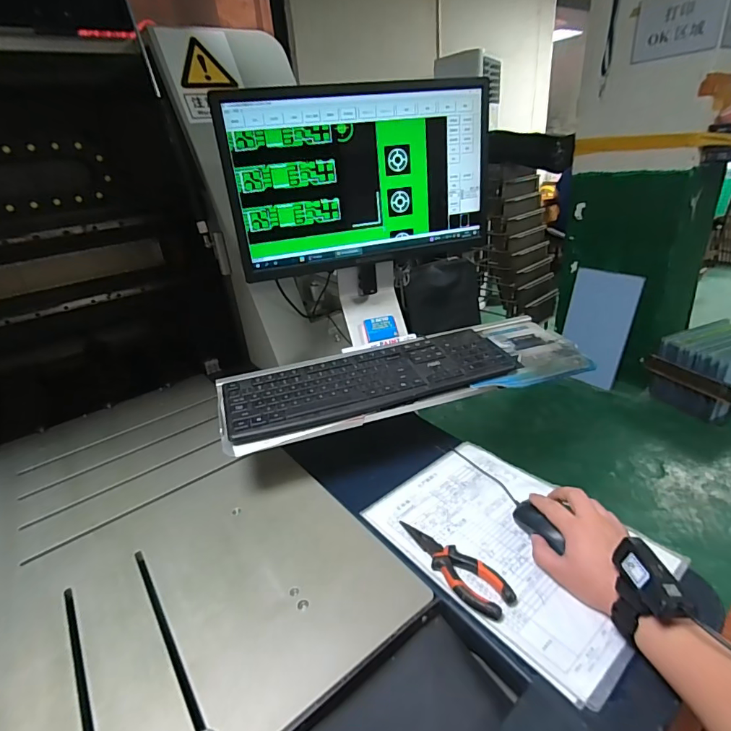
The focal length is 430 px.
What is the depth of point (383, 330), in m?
0.80
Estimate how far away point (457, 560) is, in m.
0.49
